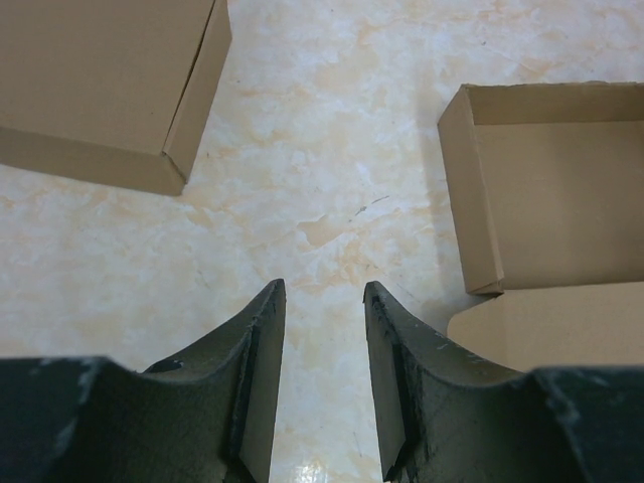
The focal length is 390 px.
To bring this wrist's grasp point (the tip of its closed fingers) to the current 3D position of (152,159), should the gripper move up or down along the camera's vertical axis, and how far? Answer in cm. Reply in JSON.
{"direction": "up", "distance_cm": 8.7}

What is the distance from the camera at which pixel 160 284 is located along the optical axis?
350 mm

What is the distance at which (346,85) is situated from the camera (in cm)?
42.1

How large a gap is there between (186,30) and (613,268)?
1.516 feet

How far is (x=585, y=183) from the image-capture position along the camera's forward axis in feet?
1.324

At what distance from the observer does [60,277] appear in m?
0.346

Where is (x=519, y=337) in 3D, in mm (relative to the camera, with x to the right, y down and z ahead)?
(148, 74, 301)

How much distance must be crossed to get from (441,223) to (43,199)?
0.379 meters

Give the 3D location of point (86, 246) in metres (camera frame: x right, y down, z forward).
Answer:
(-0.220, 0.004, 0.356)

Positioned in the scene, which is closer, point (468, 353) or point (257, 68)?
point (468, 353)

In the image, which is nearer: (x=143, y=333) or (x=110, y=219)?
(x=143, y=333)

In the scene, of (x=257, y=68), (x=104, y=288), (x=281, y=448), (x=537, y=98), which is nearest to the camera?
(x=281, y=448)

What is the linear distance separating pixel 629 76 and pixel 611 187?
151 mm

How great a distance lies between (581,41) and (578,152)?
15.2 cm

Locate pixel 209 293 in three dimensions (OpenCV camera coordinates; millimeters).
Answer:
(-105, 46, 350)

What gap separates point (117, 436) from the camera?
3.9 centimetres

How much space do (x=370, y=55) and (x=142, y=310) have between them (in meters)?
0.352

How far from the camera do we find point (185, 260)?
0.357 metres

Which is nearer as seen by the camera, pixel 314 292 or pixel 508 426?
pixel 508 426

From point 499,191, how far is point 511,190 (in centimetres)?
1.3

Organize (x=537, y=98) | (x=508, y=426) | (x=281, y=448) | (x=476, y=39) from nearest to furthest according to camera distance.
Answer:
(x=508, y=426), (x=281, y=448), (x=537, y=98), (x=476, y=39)

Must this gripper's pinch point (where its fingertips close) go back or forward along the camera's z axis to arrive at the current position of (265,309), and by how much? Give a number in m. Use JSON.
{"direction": "back", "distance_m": 0.036}

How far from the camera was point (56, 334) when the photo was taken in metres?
0.333

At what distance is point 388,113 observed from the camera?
1.360 feet

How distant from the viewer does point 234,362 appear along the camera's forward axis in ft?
0.254

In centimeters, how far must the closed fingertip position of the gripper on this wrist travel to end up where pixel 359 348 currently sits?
21.1

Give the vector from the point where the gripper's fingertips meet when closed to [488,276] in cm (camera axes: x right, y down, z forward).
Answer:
(13.2, 0.9, 17.3)
